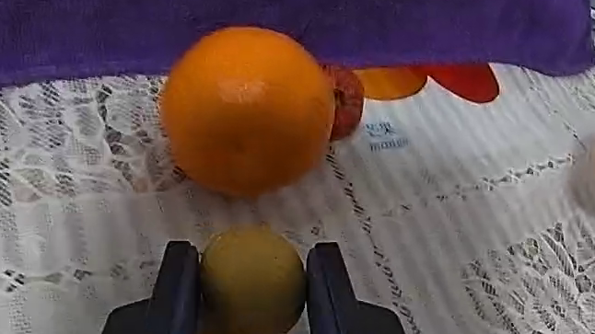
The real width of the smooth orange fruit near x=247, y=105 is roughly 4.1 cm.
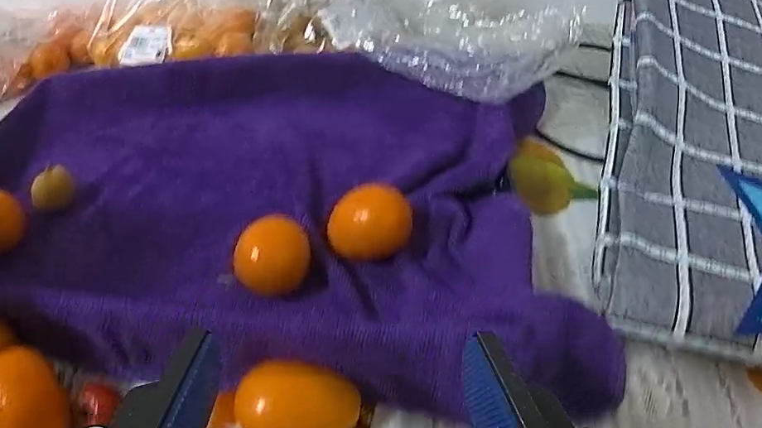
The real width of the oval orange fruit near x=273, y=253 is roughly 3.1 cm.
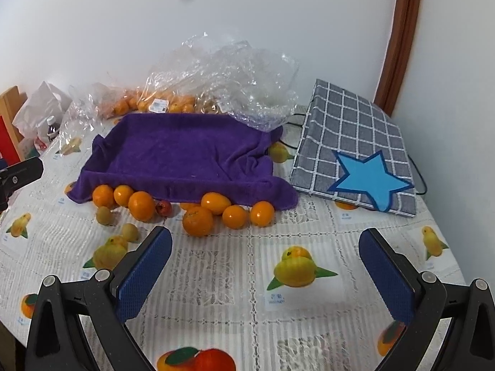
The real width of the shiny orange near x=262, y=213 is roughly 3.2 cm.
